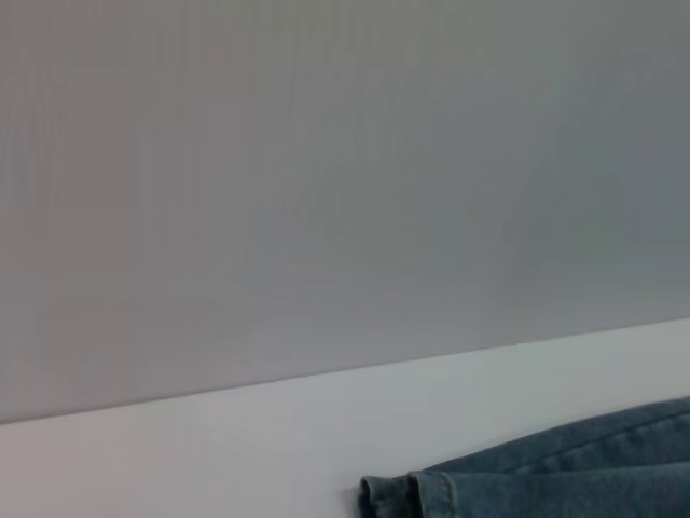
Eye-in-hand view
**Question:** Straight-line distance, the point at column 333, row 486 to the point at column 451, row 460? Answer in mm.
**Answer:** 63 mm.

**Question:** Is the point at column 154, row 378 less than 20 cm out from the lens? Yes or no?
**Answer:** No.

